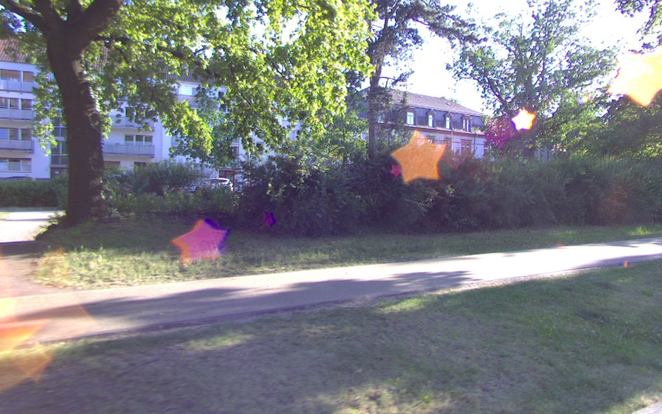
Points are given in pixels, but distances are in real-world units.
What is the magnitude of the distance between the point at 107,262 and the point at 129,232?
1871 mm

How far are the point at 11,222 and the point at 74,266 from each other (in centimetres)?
1103

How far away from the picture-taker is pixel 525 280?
20.8 ft

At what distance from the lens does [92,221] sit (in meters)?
8.79

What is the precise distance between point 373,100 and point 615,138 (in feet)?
50.4

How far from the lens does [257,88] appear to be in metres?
10.4

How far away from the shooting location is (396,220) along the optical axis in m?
11.1

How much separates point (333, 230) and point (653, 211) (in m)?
14.2

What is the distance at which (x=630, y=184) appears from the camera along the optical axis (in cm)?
1572

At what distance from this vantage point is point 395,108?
31.2 meters

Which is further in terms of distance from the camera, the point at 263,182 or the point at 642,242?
the point at 642,242

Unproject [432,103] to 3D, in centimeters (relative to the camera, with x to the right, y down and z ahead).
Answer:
(1585, -1559, 6916)

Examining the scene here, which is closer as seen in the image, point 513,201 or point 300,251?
point 300,251

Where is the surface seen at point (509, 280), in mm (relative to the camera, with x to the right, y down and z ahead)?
(2560, 1008, 6441)

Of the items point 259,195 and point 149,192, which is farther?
point 149,192

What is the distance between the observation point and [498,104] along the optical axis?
49131 mm

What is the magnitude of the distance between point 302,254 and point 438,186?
4445 mm

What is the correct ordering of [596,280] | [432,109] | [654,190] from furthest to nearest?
[432,109] → [654,190] → [596,280]

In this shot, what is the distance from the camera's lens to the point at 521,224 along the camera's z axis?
13.1 meters

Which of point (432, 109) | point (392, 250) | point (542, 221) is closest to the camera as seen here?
point (392, 250)

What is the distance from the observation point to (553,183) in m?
13.9

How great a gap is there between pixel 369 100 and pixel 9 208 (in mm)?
21605

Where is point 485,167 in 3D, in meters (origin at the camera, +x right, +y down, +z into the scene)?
(4.04, -0.99, 11.64)
